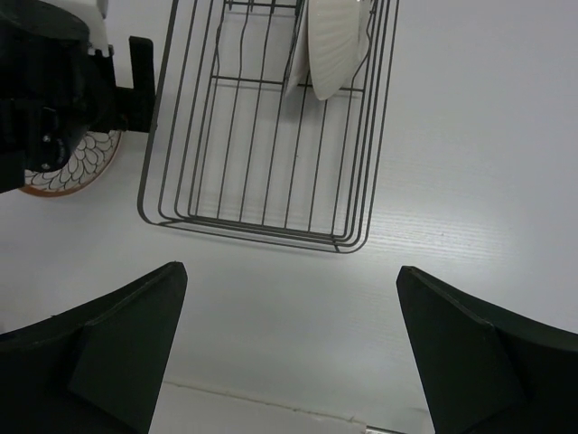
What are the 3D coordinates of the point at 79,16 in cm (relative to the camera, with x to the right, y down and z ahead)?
(-17.8, -16.9, 29.0)

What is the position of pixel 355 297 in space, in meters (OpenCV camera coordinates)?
(0.077, 0.099, 0.459)

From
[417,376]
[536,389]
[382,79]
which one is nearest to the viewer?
[536,389]

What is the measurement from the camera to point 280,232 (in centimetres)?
47.5

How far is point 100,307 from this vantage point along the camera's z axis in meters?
0.095

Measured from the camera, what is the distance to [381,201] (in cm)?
46.5

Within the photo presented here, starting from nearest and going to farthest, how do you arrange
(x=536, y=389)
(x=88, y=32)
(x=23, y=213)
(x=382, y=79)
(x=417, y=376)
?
(x=536, y=389)
(x=88, y=32)
(x=417, y=376)
(x=382, y=79)
(x=23, y=213)

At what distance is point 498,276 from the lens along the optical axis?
1.450 ft

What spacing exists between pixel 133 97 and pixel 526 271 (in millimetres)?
506

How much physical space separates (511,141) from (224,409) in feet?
1.669

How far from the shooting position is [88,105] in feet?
0.965

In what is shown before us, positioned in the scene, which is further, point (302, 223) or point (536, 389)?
point (302, 223)

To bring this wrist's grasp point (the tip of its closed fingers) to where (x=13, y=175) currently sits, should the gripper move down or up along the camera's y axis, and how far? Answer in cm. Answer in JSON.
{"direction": "up", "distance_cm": 5.5}

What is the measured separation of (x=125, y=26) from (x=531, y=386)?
2.078 ft

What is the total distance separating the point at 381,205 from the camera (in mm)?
464

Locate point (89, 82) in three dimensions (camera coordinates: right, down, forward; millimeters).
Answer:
(-164, -110, 280)

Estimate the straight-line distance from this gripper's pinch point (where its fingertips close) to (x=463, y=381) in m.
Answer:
0.077

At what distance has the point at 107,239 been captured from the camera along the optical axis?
0.500 m

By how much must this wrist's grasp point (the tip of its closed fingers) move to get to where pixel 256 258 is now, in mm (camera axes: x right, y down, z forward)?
(-49, 28, 328)

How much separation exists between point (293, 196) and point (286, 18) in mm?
254

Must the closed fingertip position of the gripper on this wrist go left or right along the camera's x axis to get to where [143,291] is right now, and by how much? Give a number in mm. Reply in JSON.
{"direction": "left", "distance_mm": 44}

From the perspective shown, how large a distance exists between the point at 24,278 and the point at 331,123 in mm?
492

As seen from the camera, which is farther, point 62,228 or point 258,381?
point 62,228

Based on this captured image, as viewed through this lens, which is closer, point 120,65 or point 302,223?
point 302,223

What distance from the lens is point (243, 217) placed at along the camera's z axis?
18.98 inches

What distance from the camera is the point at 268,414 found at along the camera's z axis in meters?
0.454

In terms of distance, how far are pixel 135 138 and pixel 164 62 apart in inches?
4.63
